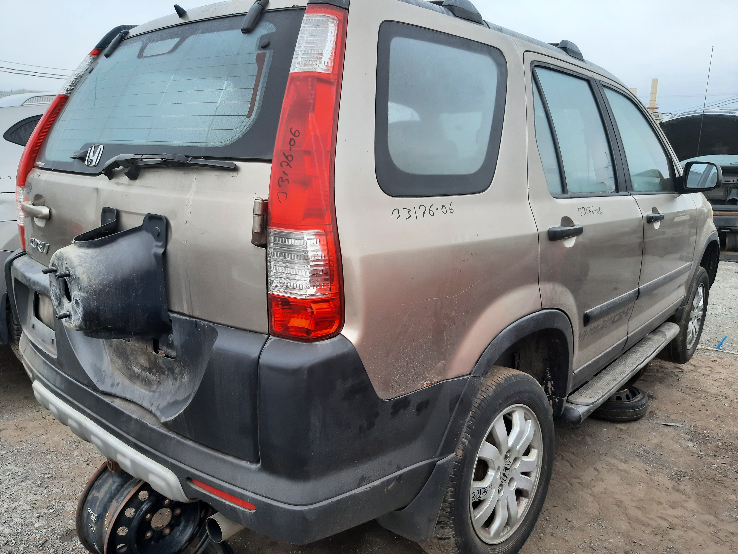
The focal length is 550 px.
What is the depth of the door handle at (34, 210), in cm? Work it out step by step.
Edges: (21, 207), (50, 214)
True size ~ 9.8 cm
Size in pixels = sqrt((50 - 21)**2 + (214 - 207)**2) = 30 px
Depth = focal length * true size / size in pixels = 550 * 9.8 / 30 = 179.7 cm
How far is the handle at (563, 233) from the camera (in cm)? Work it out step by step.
Edges: (548, 235), (583, 229)
True size ~ 11.2 cm
Size in pixels = sqrt((583 - 548)**2 + (235 - 229)**2) = 36 px
Depth = focal length * true size / size in pixels = 550 * 11.2 / 36 = 171.1 cm
